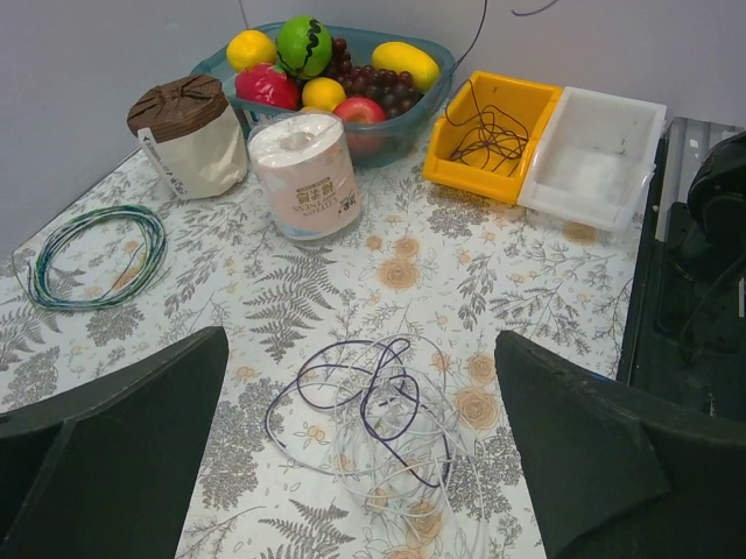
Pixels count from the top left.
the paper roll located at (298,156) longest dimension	5.6 inches
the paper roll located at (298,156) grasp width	3.8 inches
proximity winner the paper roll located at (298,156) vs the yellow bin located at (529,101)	The paper roll
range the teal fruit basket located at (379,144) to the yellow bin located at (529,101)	8.4 inches
